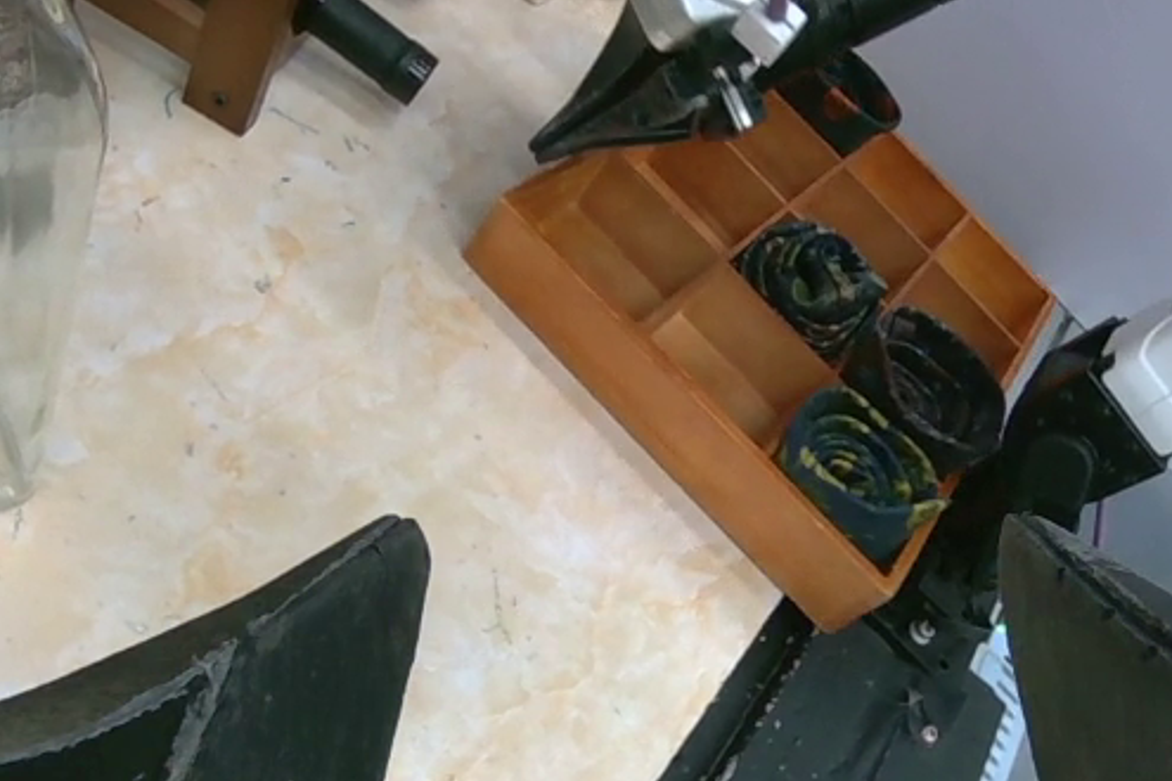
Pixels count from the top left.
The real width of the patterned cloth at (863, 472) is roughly 7.8 cm.
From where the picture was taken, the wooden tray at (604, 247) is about 55.2 cm away.
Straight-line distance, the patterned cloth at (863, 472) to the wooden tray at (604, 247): 18.5 cm.
